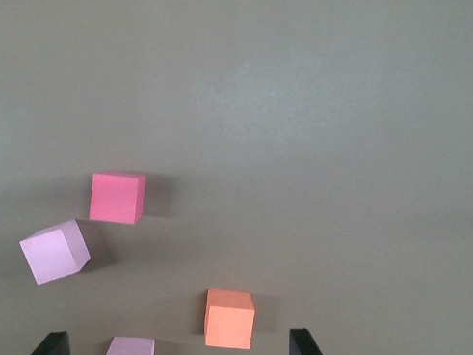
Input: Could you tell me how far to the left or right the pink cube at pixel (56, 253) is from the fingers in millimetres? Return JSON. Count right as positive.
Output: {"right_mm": -182}
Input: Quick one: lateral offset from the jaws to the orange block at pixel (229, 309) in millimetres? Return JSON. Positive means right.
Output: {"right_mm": 47}
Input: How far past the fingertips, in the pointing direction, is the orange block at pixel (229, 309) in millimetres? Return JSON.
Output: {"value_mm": 330}
